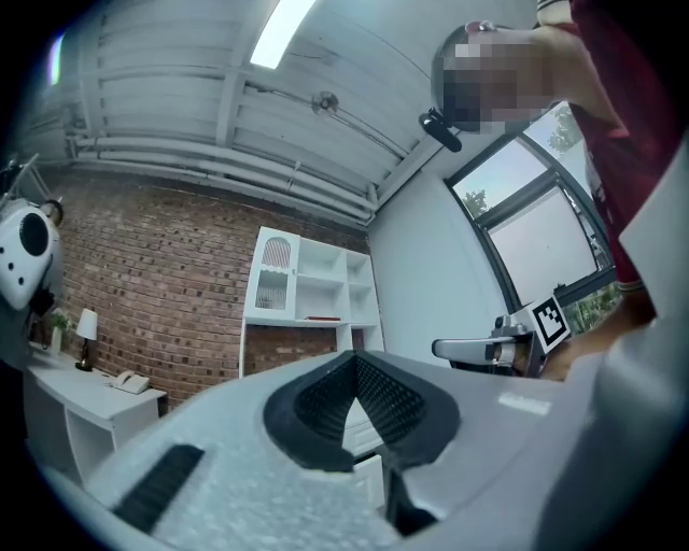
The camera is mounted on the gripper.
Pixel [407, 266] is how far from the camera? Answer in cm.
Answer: Maybe 159.4 centimetres.
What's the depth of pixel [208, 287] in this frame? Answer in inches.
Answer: Approximately 39.2 inches.
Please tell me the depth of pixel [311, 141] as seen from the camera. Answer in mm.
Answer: The depth is 1403 millimetres.
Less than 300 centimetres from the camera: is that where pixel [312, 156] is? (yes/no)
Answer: Yes
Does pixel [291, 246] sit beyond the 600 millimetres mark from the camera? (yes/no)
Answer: Yes
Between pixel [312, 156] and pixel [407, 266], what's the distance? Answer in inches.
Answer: They're about 62.3 inches apart.
